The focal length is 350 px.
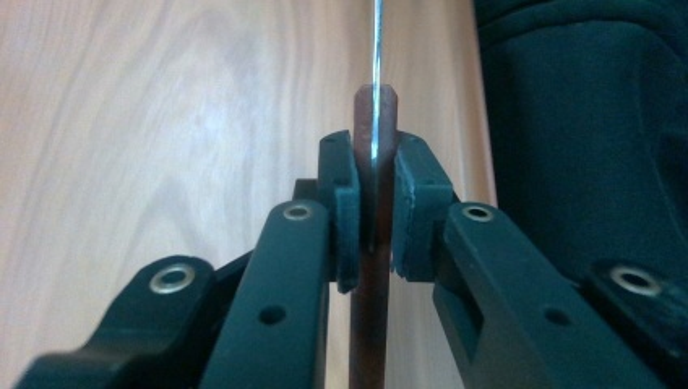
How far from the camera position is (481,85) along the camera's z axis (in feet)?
0.545

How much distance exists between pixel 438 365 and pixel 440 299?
0.232ft

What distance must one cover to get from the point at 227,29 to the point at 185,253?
0.116 m

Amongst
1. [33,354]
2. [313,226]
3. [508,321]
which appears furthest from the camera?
[33,354]

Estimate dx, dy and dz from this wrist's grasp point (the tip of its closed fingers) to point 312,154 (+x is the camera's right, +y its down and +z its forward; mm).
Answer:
(-19, -14, 55)

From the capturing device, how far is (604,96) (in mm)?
159

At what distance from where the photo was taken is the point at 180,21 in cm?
18.3

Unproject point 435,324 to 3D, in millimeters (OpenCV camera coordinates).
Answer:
(37, 53, 142)

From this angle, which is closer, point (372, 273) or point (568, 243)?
point (372, 273)

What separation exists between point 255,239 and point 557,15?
171 millimetres

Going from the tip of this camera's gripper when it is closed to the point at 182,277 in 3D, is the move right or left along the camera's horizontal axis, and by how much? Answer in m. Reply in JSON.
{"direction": "left", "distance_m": 0.033}

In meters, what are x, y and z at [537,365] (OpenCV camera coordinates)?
(0.025, 0.022, 0.045)

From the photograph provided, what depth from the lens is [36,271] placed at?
0.481ft

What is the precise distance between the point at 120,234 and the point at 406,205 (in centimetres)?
13.1

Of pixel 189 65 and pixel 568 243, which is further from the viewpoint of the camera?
pixel 189 65

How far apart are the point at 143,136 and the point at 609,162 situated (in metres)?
0.213

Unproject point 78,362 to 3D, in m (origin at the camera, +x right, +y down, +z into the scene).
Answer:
(-0.032, 0.020, 0.042)

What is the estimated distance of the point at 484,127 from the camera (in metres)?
0.162

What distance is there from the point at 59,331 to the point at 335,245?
133 millimetres

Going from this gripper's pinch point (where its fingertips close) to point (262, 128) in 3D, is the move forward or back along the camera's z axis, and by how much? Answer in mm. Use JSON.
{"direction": "forward", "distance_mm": 58}

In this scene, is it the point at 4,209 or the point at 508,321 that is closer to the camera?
the point at 508,321

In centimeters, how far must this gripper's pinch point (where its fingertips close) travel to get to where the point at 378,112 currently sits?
2.1

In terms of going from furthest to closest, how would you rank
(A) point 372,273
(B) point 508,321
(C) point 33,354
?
(C) point 33,354
(A) point 372,273
(B) point 508,321

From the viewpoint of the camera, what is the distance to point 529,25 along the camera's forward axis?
168 millimetres

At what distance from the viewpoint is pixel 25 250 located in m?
0.149

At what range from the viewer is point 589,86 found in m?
0.160

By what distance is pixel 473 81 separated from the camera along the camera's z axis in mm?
170
